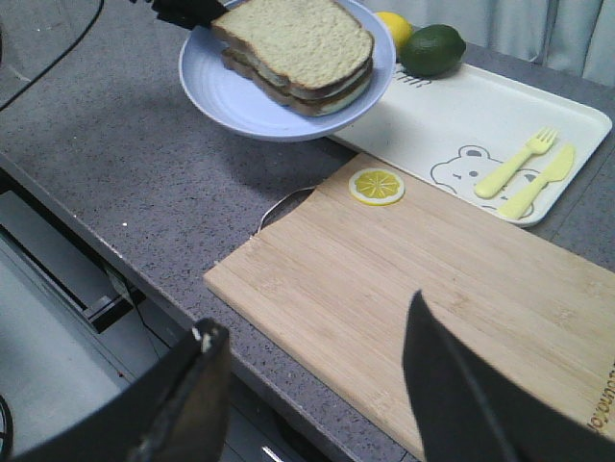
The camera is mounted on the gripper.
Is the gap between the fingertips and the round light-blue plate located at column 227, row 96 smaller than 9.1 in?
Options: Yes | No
No
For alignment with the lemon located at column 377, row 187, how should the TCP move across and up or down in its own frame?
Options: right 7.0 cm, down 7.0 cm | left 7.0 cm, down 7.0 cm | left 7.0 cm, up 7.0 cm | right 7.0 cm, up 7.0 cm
right 7.0 cm, down 7.0 cm
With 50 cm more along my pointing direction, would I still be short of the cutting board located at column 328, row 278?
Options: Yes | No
No
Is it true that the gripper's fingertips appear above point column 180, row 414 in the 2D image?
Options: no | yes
yes
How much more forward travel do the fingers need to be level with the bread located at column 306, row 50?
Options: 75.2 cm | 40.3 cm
40.3 cm
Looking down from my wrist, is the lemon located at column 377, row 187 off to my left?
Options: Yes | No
No
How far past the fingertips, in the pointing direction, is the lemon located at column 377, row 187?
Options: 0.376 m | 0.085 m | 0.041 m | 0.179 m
0.376 m
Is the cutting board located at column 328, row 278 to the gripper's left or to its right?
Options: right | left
right
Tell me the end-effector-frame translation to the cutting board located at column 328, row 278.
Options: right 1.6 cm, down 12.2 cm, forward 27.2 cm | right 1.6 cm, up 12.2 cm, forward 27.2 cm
right 1.6 cm, down 12.2 cm, forward 27.2 cm
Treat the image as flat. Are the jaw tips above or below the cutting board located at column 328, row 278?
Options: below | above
below
